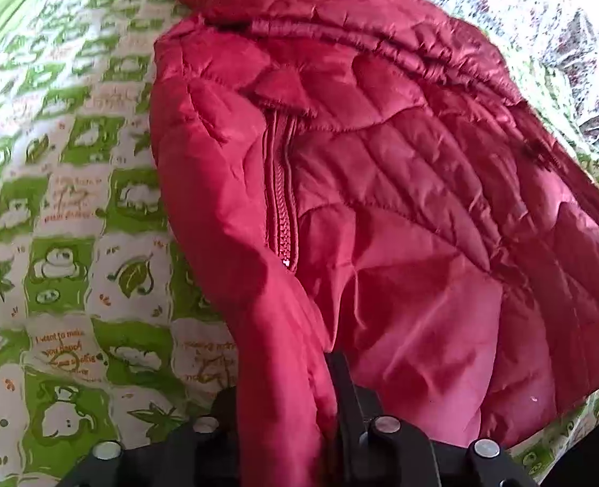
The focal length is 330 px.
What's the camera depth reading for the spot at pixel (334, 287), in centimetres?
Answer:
approx. 14.1 cm
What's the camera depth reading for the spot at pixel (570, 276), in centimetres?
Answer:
approx. 19.4 cm
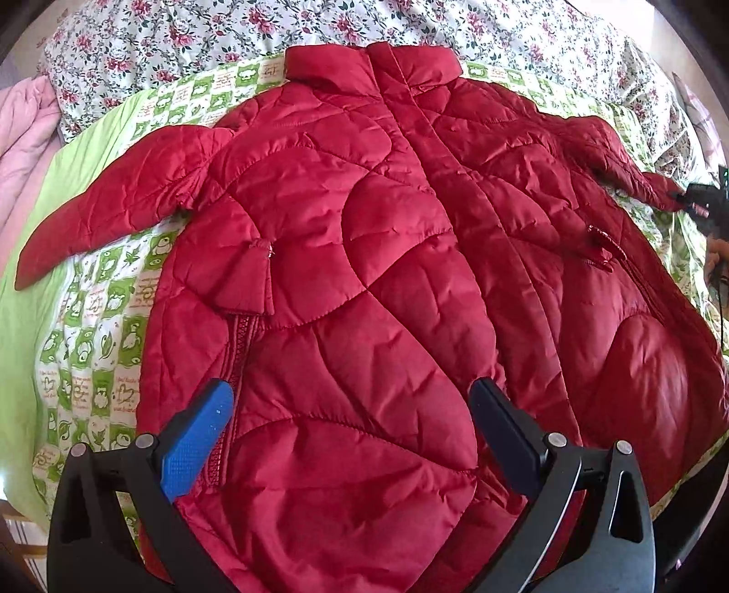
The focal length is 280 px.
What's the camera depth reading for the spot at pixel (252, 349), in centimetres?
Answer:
approx. 15.5 cm
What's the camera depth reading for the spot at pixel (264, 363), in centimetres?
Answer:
approx. 15.1 cm
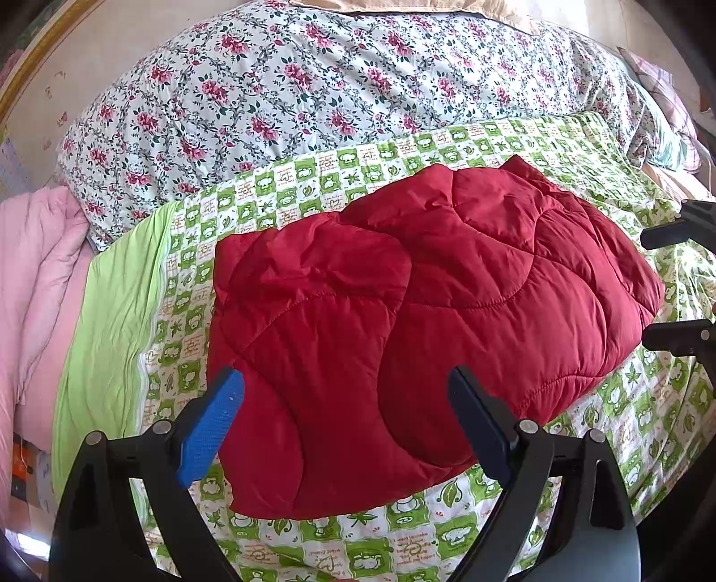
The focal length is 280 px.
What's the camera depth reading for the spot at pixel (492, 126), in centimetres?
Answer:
approx. 44.2 cm
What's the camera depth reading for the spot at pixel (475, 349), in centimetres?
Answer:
approx. 16.5 cm
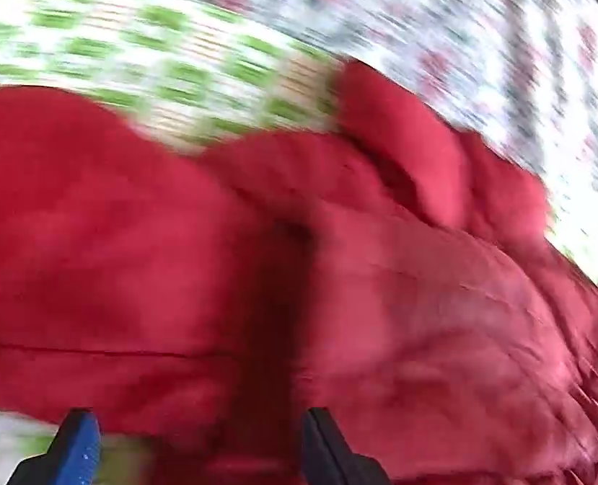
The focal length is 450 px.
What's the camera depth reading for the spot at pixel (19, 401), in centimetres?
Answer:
approx. 12.3 cm
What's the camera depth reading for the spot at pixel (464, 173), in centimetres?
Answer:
approx. 37.1 cm
